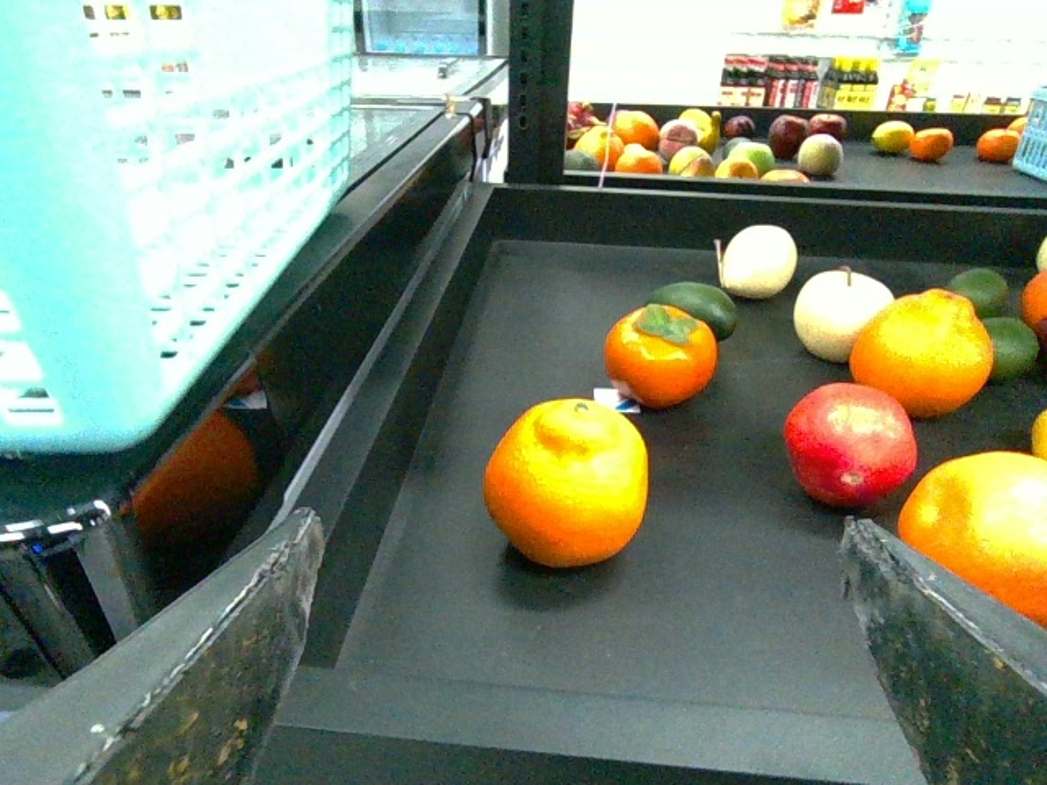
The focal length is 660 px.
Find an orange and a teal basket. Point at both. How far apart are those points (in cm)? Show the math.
Orange: pixel (568, 479), depth ≈ 36.9 cm
Teal basket: pixel (166, 213), depth ≈ 21.6 cm
Gap across the image ≈ 18.0 cm
Depth gap = 36.9 - 21.6 = 15.3 cm
Distance = sqrt(gap across the image^2 + depth gap^2) = sqrt(18.0^2 + 15.3^2) = 23.6 cm
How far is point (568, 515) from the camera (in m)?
0.37
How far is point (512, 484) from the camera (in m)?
0.38
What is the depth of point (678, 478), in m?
0.49
